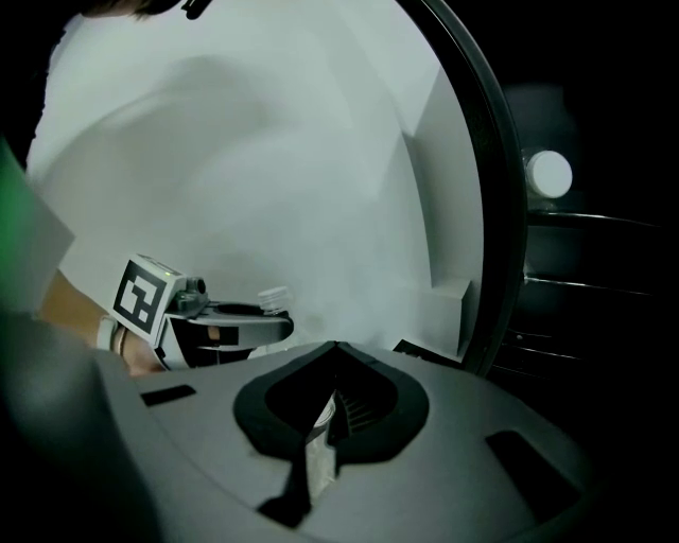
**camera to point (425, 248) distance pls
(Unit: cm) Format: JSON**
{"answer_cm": 44}

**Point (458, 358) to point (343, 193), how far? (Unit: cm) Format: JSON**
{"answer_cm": 71}

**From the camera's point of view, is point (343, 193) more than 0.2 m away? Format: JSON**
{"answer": true}

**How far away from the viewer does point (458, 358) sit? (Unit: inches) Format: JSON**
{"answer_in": 19}

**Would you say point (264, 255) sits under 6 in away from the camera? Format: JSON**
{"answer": false}

